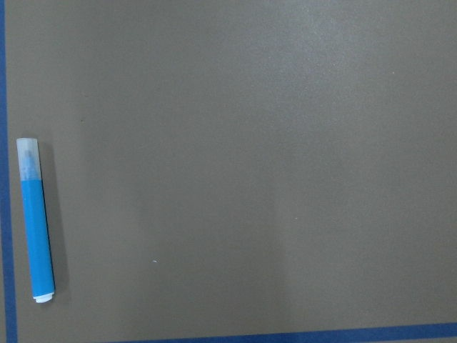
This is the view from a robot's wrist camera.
Along its longest axis, the blue pen at (40, 264) measures 0.133 metres.
Along the camera's viewing axis, the blue pen at (40, 264) is 0.262 metres out.
